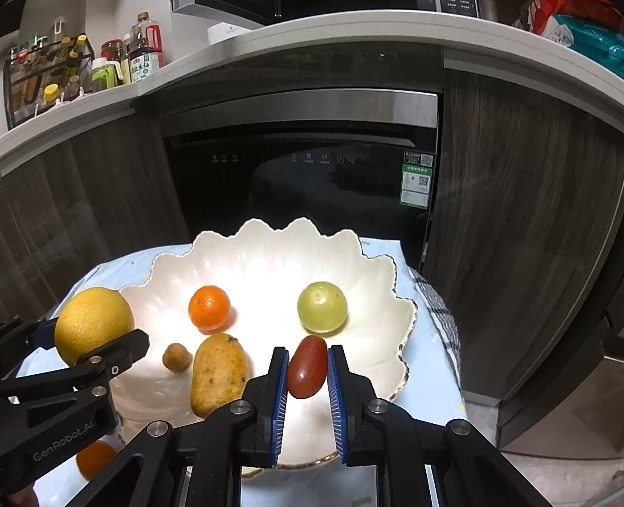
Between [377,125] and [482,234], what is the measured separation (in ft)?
0.744

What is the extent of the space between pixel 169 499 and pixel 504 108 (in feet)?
1.445

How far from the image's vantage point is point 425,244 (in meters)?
0.424

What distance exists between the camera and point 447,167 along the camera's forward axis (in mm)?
343

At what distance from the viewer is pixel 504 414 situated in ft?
1.623

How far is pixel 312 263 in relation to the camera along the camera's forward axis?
1.019 ft

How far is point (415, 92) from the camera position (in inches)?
11.99

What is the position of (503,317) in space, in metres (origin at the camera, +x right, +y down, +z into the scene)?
(0.359, 0.109, 0.410)

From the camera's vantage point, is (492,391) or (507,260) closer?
(507,260)

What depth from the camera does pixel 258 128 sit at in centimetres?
44.6

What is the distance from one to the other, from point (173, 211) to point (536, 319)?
0.879m

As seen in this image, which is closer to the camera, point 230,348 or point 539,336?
point 230,348

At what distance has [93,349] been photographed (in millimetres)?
102

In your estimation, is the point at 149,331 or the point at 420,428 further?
the point at 149,331

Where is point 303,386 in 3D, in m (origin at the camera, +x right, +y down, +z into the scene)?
(-0.003, 0.054, 0.103)

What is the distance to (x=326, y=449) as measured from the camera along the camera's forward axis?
121 mm

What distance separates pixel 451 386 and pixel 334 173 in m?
0.352

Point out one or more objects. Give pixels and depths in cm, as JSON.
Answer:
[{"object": "small orange mandarin", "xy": [210, 308], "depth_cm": 25.4}, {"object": "small dark red oval fruit", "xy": [306, 367], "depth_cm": 10.6}, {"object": "small brown round fruit", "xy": [176, 357], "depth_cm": 22.0}, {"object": "green round fruit", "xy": [322, 307], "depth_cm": 23.9}, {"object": "yellow-brown mango", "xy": [218, 374], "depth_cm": 18.8}]
